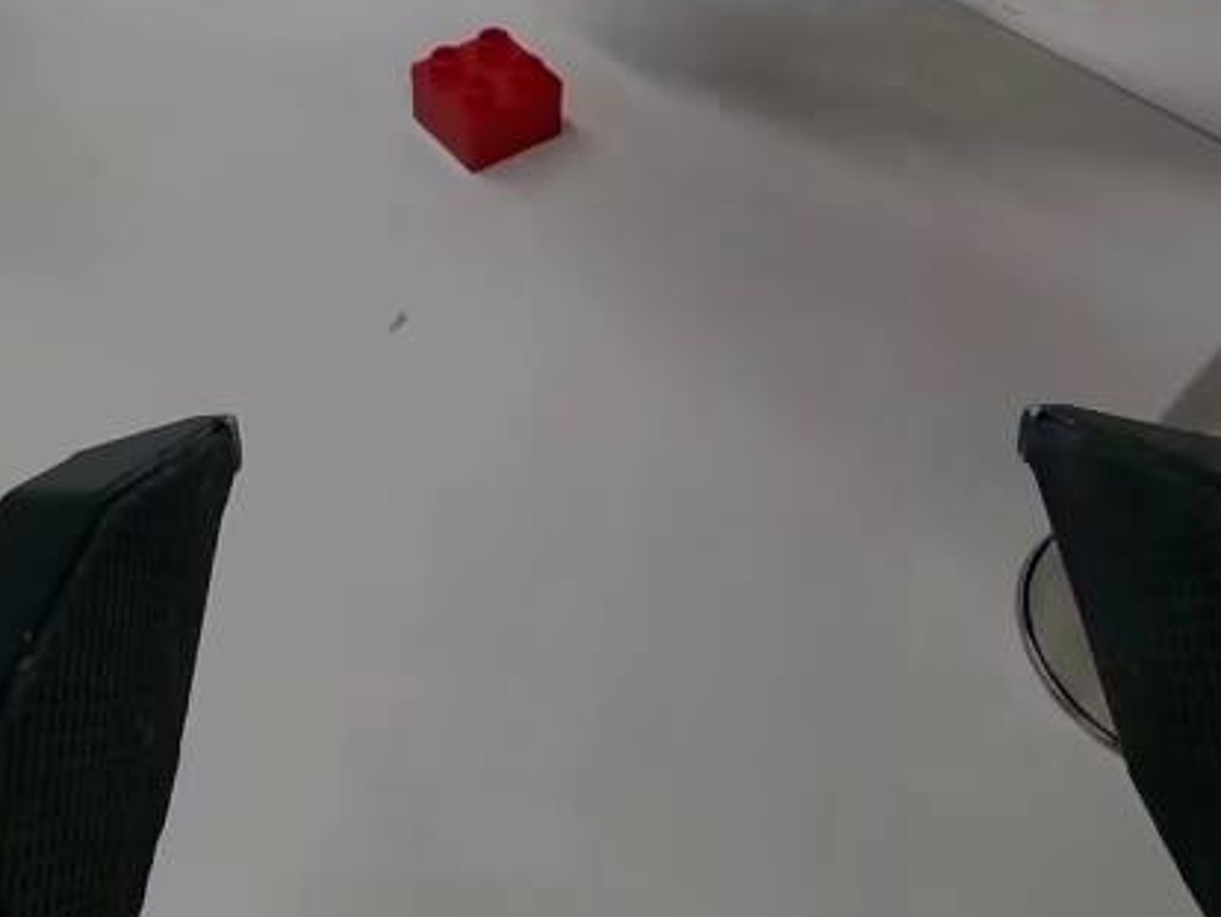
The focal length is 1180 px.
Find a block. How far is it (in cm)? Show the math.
Pixel: (488, 95)
Edge pixels: (426, 126), (547, 69)
Span in pixels = √((547 − 426)² + (126 − 69)²) = 134 px
Real span ≈ 3.6 cm
Distance = focal length × real span ÷ span in pixels = 1180 × 3.6 ÷ 134 = 31.7 cm
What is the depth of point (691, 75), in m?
0.35
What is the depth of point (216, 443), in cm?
9.7
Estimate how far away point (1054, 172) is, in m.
0.33
